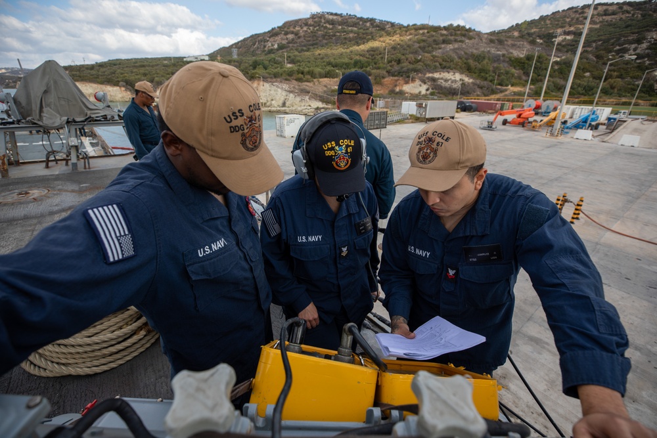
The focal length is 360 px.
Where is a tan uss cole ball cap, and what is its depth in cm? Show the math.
Position in the image: (221, 124)
Opposite edges: (182, 69), (267, 190)
Apparent span = √((267 − 182)² + (190 − 69)²) = 148 px
True span ≈ 29.0 cm
Distance = focal length × true span ÷ apparent span = 360 × 29.0 ÷ 148 = 70.5 cm
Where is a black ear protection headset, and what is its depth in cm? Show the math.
Position in the image: (309, 133)
Opposite edges: (292, 160), (350, 120)
Apparent span = √((350 − 292)² + (160 − 120)²) = 70 px
True span ≈ 20.2 cm
Distance = focal length × true span ÷ apparent span = 360 × 20.2 ÷ 70 = 103.9 cm
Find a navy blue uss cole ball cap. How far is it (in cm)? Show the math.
Position in the image: (337, 158)
Opposite edges: (328, 120), (344, 194)
Apparent span = √((344 − 328)² + (194 − 120)²) = 76 px
True span ≈ 20.5 cm
Distance = focal length × true span ÷ apparent span = 360 × 20.5 ÷ 76 = 97.1 cm
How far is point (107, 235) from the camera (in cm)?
61.4
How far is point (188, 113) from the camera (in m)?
0.679
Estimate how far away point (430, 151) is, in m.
0.904
